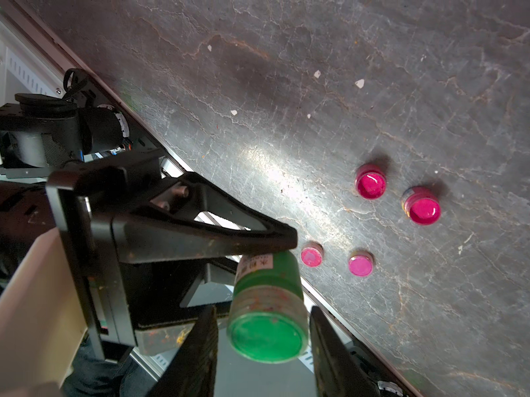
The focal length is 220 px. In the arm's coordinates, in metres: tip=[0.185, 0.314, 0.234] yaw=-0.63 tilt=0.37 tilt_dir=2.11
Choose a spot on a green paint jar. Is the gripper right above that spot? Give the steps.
Green paint jar: pixel (267, 327)
Spot straight below the gripper: (266, 321)
Offset right in the picture: about 0.004 m
Offset up in the picture: about 0.005 m, ignoring height (the point only appears below the landing spot because of the viewpoint)
Picture right, in the arm's axes = (cos(yaw), sin(yaw)) = (cos(-0.63), sin(-0.63)) = (0.808, -0.589)
Picture up, in the arm's axes = (-sin(yaw), cos(yaw)) = (0.589, 0.808)
Move = offset right * picture right + offset up * picture up = 0.004 * (0.808, -0.589) + 0.005 * (0.589, 0.808) = (0.006, 0.002) m
Goal = tip + move = (0.185, 0.314) + (0.006, 0.002) = (0.191, 0.316) m
Length of the move = sqrt(0.006^2 + 0.002^2) = 0.006 m
Lined up (within 0.02 m)? 0.006 < 0.02, so yes
